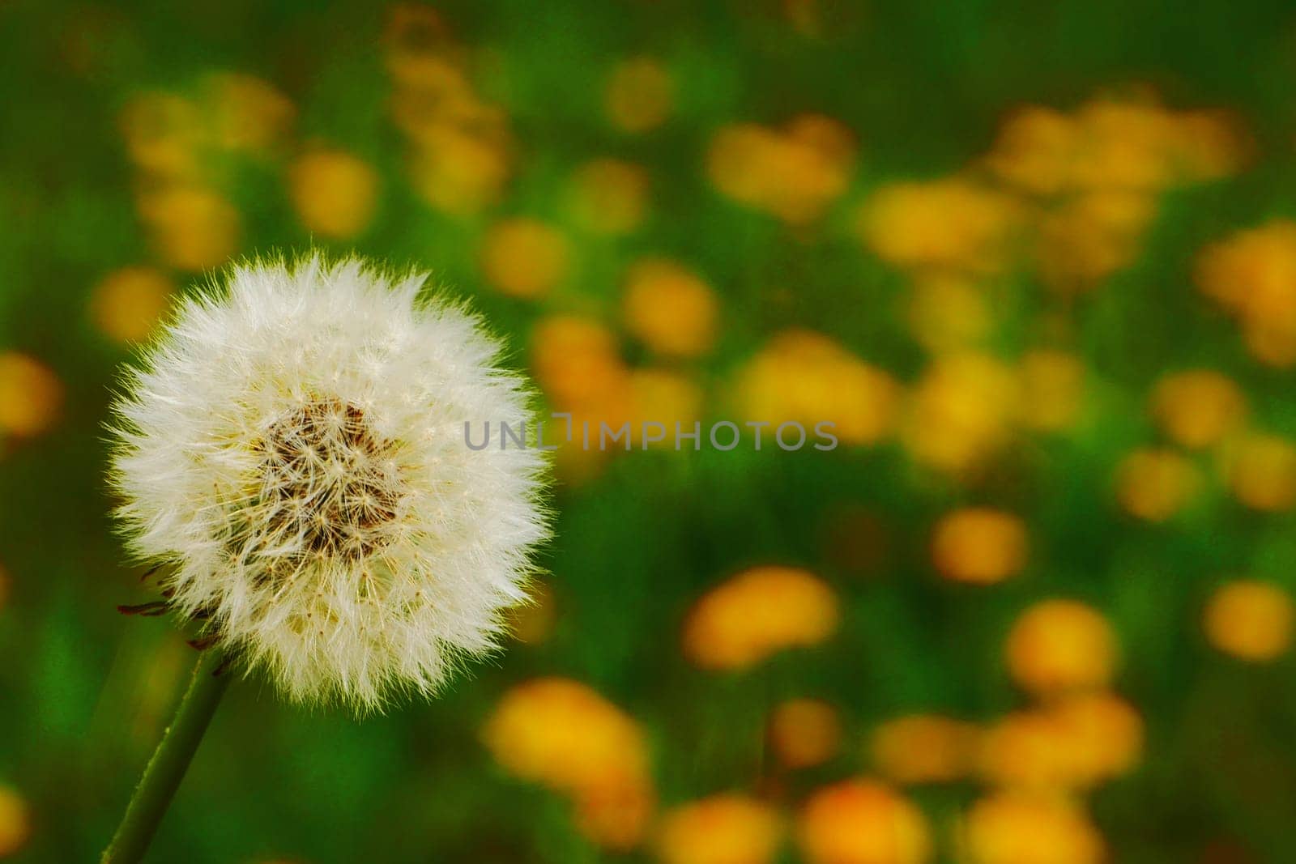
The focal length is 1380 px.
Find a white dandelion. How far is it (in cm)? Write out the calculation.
Position in the image: (330, 477)
Edge pixels: (205, 294), (454, 667)
Size in pixels = √((454 − 205)² + (667 − 294)²) = 448 px
Physical size ≈ 4.5 cm
Distance from the camera = focal length × physical size / size in pixels = 1380 × 4.5 / 448 = 13.9 cm
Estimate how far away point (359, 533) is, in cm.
13.6
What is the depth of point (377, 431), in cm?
13.9
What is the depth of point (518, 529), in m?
0.15
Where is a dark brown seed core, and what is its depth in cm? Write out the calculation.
Position in the image: (328, 482)
Edge pixels: (310, 402), (347, 559)
Size in pixels = √((347 − 310)² + (559 − 402)²) = 161 px
Physical size ≈ 1.6 cm
Distance from the camera = focal length × physical size / size in pixels = 1380 × 1.6 / 161 = 13.7 cm
